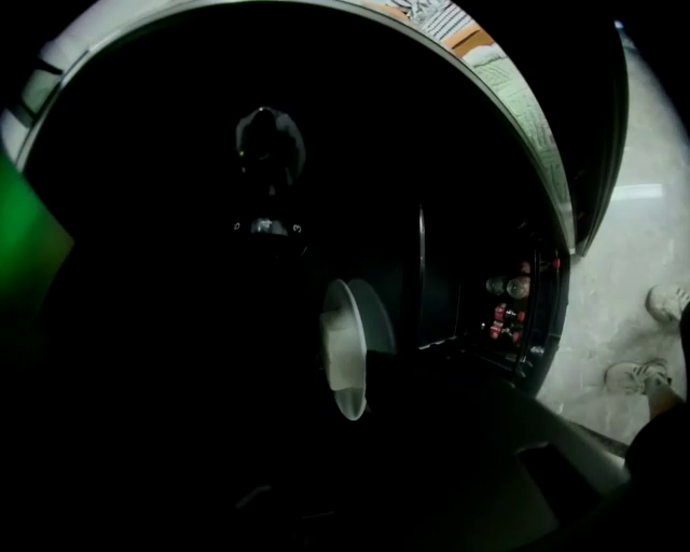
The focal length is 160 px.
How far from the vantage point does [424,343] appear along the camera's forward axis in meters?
0.417

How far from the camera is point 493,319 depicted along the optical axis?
0.413 m
